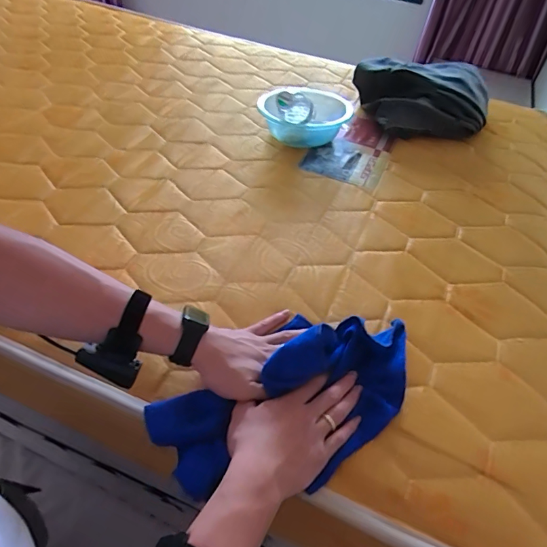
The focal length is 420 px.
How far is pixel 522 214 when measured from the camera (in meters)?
0.774

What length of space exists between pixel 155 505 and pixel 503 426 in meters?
0.776

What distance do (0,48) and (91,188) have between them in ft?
2.463

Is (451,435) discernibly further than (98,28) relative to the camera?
No

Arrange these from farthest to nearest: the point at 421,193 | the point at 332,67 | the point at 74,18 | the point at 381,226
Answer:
the point at 74,18 → the point at 332,67 → the point at 421,193 → the point at 381,226

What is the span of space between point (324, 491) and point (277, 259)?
33.6 cm

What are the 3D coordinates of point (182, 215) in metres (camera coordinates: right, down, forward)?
(-0.156, -0.100, 0.732)

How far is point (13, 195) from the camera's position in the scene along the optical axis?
2.464 ft

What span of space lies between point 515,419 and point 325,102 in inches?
31.12

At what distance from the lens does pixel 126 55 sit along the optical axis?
1224 mm

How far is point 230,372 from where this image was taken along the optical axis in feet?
1.575

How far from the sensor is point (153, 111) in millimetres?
1008

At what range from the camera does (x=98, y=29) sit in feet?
4.432

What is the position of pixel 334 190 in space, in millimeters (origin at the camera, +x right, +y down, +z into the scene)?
(116, -159, 810)

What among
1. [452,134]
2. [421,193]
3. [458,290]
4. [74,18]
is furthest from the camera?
[74,18]

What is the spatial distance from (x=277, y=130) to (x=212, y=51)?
23.45 inches

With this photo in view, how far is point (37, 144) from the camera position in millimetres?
856

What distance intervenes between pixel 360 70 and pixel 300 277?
64.1 cm

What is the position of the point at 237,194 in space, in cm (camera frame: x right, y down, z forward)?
(-6.7, -14.6, 78.5)

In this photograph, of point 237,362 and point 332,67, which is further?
point 332,67

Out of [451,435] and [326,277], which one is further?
[326,277]

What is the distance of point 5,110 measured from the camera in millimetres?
925

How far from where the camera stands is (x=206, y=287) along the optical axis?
0.619 m
